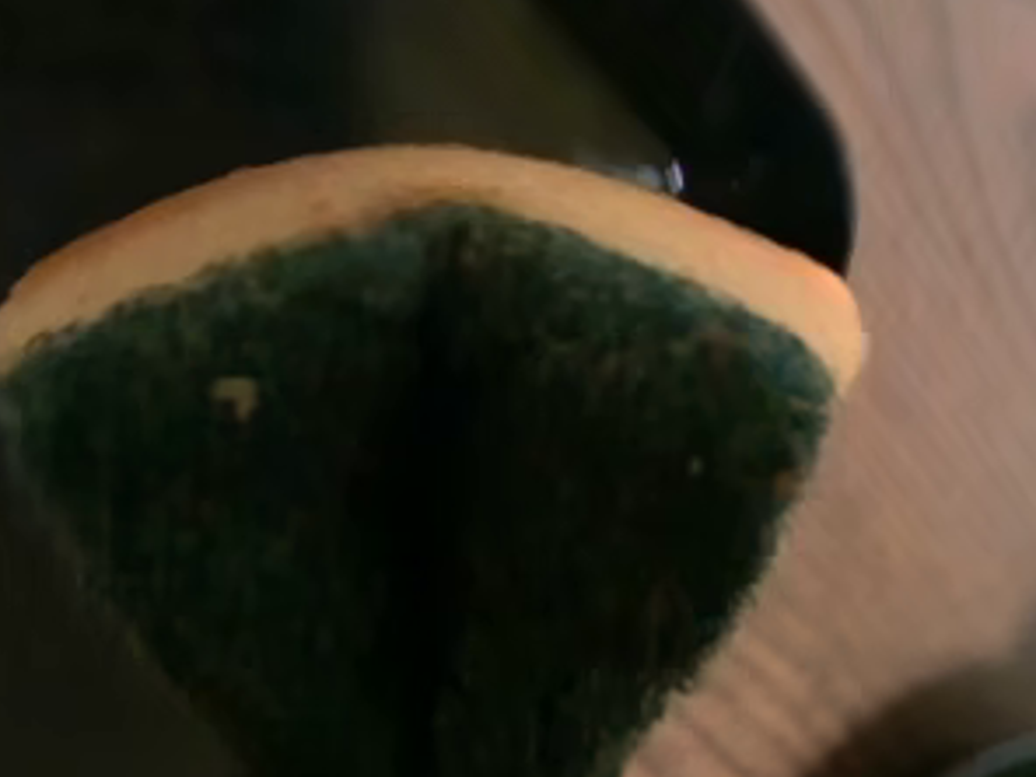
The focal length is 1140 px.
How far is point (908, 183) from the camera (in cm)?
30.9
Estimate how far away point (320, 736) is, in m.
0.069
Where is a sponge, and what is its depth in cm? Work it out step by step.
Location: (418, 383)
Endpoints: (100, 232), (720, 639)
Size in the image = √((720 − 100)² + (639 − 232)²) = 742 px
Actual size ≈ 4.7 cm
Distance = focal length × actual size / size in the image = 1140 × 4.7 / 742 = 7.2 cm
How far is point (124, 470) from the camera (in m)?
0.068
